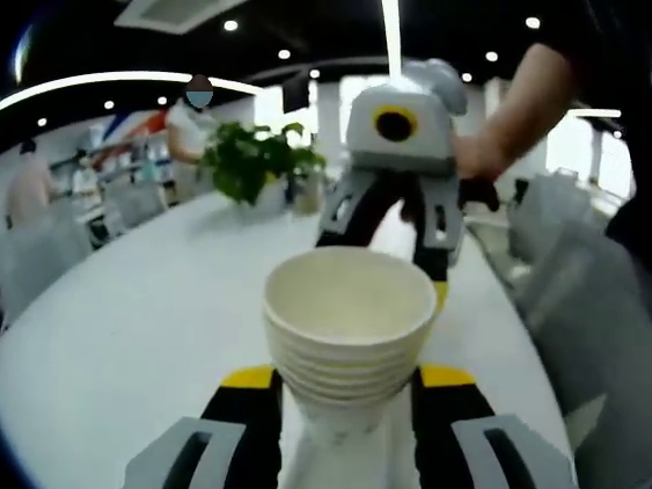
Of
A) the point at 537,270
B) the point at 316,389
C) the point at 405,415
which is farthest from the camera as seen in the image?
the point at 537,270

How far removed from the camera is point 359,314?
132 millimetres

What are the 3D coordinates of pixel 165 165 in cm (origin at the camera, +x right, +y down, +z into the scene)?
(-348.2, -175.8, 430.0)

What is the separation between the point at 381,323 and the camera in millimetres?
125

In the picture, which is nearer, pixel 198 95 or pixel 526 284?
pixel 526 284

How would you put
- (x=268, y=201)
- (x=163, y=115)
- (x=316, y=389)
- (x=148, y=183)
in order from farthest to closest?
1. (x=163, y=115)
2. (x=148, y=183)
3. (x=268, y=201)
4. (x=316, y=389)

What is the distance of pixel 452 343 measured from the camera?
240 mm

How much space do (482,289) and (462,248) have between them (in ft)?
0.498

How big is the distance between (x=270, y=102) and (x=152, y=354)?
5.760 meters

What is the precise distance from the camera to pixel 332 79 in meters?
4.388

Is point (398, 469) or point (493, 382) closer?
point (398, 469)

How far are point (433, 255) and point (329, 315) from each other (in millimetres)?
74

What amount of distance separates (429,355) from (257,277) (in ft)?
0.960

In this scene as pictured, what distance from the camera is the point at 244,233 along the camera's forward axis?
23.94 inches

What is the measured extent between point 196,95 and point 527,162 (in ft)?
16.808

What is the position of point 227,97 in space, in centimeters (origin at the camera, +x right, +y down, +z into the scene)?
(-241.8, -357.3, 487.8)

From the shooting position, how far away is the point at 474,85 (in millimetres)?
3696

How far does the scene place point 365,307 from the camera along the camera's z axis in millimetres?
131

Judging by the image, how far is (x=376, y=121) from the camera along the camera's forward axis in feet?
0.455

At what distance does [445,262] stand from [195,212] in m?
0.978

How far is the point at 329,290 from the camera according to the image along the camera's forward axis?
0.133 m

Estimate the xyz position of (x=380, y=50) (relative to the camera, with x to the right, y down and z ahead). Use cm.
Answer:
(91.5, -358.3, 340.3)

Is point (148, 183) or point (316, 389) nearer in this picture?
point (316, 389)
